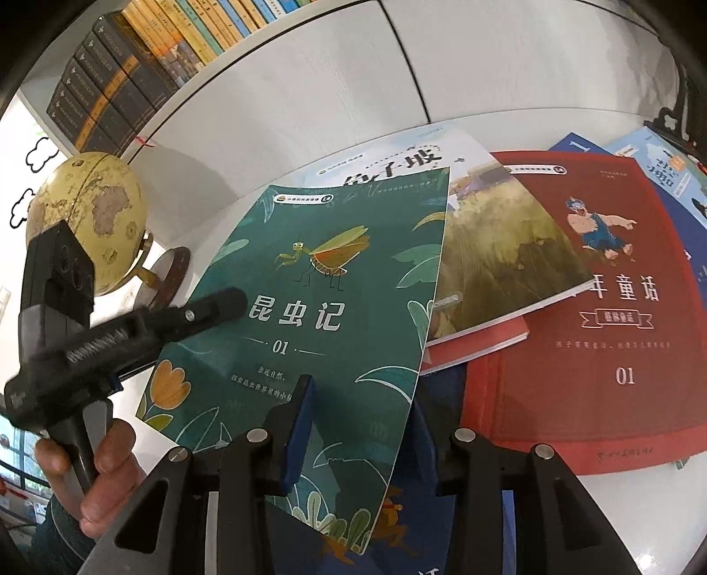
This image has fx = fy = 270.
Quick one: the surface at (261, 473) or the surface at (310, 456), which is farther out from the camera?
The surface at (310, 456).
Quick one: the surface at (485, 241) or the surface at (347, 195), which is farther out from the camera?
The surface at (347, 195).
Quick one: the surface at (387, 320) or the surface at (127, 290), which is farther out from the camera?
The surface at (127, 290).
I need the actual distance from the surface at (310, 456) to the surface at (261, 473), not the on-screen one. I need it in cm.
About 4.5 cm.
From where this photo was taken, how far away is the surface at (526, 492) in cm?
About 5.4 cm.
Next, the distance between the surface at (526, 492) and the surface at (127, 290). I need it in cm.
About 68.5 cm.
